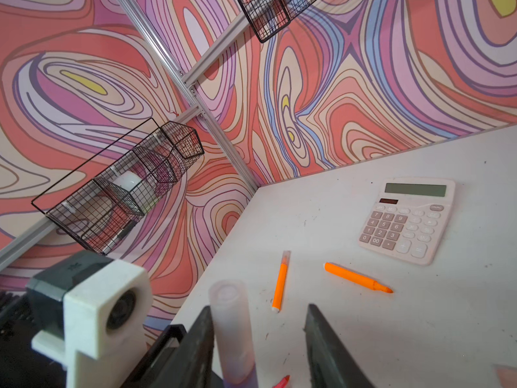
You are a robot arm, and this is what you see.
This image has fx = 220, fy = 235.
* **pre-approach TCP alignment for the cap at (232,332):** 0.9 centimetres to the left, 0.1 centimetres down
